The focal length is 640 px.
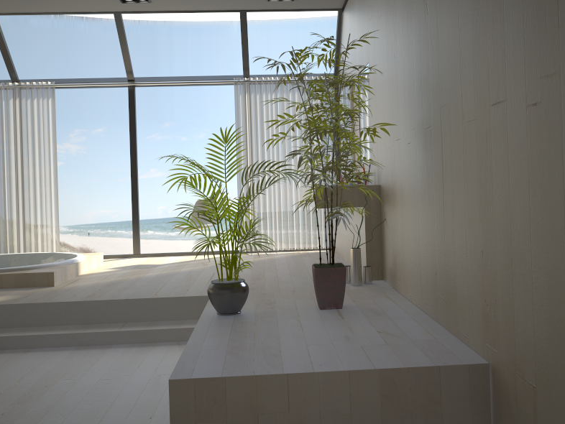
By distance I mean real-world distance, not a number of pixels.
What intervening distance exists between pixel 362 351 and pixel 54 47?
1594 centimetres

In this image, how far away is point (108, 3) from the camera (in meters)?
6.63

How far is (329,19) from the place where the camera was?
1752 cm

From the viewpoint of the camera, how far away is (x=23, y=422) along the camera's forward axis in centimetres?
301

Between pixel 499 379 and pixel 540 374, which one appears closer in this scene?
pixel 540 374

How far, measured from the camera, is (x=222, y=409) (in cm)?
268

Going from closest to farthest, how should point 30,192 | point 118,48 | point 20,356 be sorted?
1. point 20,356
2. point 30,192
3. point 118,48

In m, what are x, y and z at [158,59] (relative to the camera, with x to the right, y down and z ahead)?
(-3.44, -4.24, 17.64)

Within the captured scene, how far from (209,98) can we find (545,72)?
53.4 feet

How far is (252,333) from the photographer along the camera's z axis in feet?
11.3

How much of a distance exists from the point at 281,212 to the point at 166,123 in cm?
1093

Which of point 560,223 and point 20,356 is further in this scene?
point 20,356

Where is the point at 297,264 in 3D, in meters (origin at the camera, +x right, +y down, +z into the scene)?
(0.15, 0.53, 6.41)

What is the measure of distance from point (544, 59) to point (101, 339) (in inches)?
137

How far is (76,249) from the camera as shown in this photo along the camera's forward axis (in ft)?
56.2

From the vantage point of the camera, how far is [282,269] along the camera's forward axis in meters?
6.06

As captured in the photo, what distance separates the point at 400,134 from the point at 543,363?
7.82ft

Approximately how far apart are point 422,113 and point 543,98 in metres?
1.62

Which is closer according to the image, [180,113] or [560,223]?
[560,223]

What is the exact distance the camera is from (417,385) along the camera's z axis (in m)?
2.70

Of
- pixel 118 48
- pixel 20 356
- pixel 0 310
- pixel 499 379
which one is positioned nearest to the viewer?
pixel 499 379

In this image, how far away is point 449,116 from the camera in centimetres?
314

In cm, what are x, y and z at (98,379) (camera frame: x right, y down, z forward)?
(-103, 93, 365)
